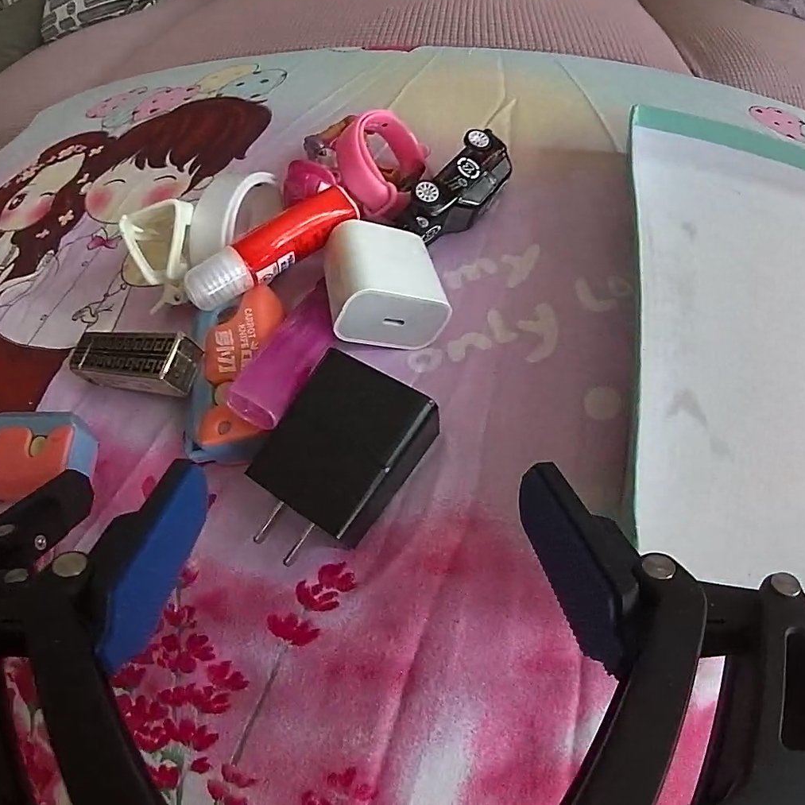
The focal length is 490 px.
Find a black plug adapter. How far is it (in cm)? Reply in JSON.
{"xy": [357, 431], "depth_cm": 14.3}
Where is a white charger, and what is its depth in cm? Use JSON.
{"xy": [388, 298], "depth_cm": 16.9}
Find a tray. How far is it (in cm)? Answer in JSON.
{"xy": [772, 412], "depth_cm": 13.5}
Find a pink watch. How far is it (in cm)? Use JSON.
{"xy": [361, 176], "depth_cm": 20.5}
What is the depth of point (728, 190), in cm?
20.2
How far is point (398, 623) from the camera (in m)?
0.129
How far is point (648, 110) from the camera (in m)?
0.206
